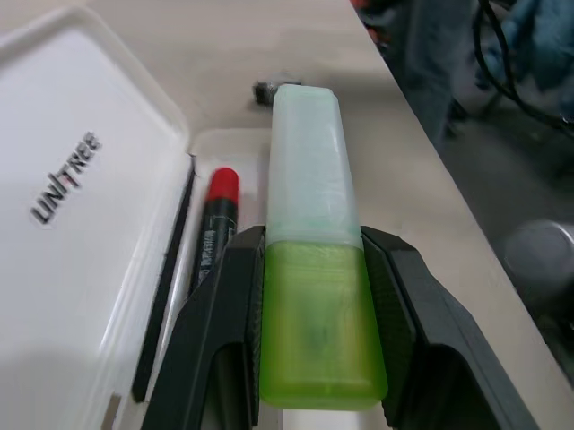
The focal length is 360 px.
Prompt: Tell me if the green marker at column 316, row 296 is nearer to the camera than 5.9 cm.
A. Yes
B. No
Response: B

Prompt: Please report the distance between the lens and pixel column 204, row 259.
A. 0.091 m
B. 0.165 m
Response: B

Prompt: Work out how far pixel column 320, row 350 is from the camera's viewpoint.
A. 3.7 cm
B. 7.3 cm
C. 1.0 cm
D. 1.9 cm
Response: B

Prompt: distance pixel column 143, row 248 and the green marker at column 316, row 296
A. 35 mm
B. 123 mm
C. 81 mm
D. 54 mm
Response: B

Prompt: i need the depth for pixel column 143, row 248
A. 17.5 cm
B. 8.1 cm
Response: A

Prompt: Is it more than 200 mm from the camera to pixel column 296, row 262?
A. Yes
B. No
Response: B

